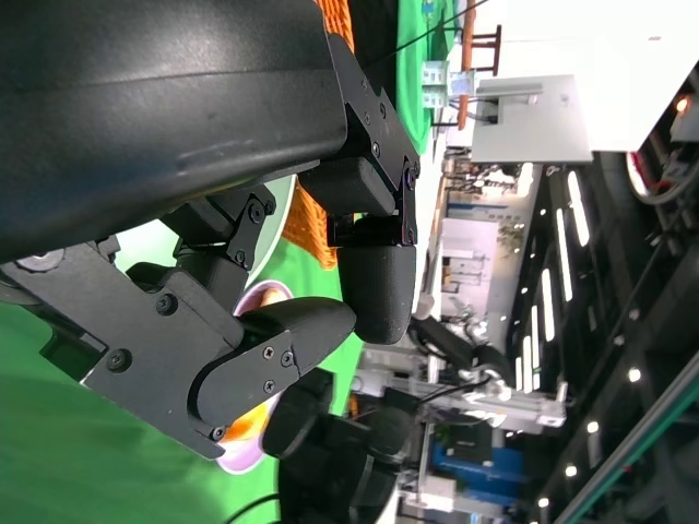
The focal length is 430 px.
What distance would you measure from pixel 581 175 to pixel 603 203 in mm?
503

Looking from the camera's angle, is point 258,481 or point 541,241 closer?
point 258,481

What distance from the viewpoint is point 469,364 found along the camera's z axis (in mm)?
2073

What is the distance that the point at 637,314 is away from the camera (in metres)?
5.279

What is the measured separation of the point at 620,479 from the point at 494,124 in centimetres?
585.2

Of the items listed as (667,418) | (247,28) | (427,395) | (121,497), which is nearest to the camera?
(247,28)

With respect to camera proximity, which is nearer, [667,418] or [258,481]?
[258,481]

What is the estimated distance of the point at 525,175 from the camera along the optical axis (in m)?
5.526

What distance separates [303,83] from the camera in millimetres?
83

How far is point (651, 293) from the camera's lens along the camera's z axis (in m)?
5.250

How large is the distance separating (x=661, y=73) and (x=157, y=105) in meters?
2.594

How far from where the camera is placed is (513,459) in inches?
258.19

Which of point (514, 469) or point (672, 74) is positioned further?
point (514, 469)

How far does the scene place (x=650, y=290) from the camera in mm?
5235

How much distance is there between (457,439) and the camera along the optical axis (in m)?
3.462

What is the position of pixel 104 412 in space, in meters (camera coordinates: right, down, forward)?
(-0.186, 0.109, 0.311)

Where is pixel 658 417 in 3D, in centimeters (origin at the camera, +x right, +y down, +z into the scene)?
(323.9, 166.1, 454.2)

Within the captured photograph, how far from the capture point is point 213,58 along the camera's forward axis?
0.220ft

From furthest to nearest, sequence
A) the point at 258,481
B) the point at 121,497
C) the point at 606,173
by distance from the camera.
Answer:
the point at 606,173
the point at 258,481
the point at 121,497

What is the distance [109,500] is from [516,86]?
5.455ft

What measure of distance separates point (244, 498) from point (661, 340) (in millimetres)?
5703

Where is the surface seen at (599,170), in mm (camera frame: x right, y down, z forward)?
(3328, -1276, 5832)

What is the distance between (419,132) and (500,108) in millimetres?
659
